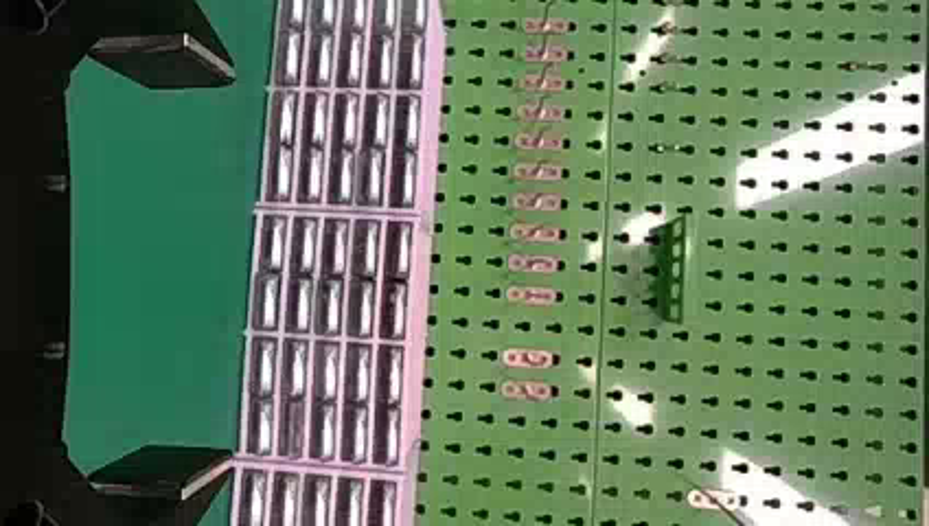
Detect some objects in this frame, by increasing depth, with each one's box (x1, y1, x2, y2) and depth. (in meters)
- pink storage rack: [230, 0, 445, 526], 0.621 m
- green pegboard: [418, 0, 927, 526], 0.699 m

